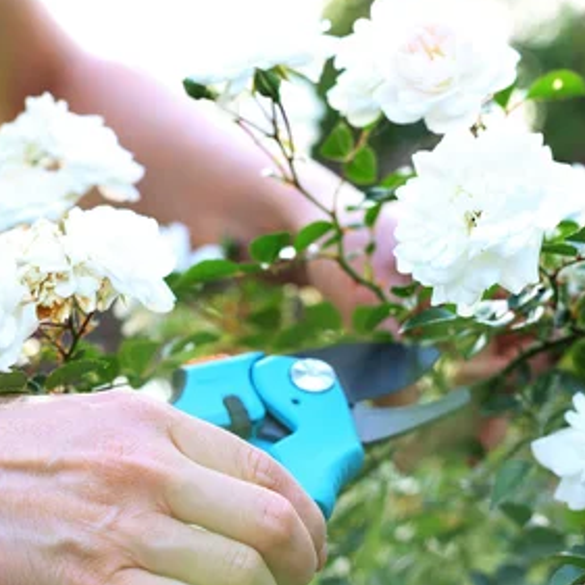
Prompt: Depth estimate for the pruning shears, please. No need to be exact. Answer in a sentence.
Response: The camera sees the pruning shears at a depth of 32 in.

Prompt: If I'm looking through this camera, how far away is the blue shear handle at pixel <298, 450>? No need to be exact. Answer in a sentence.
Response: The depth of the blue shear handle at pixel <298, 450> is 32 in.

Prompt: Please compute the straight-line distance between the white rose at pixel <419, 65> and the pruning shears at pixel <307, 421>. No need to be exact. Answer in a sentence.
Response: The straight-line distance between the white rose at pixel <419, 65> and the pruning shears at pixel <307, 421> is 6 in.

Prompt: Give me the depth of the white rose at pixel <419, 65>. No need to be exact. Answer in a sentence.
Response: The white rose at pixel <419, 65> is at a depth of 32 in.

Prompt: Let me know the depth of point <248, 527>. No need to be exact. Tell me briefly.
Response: Point <248, 527> is at a depth of 28 in.

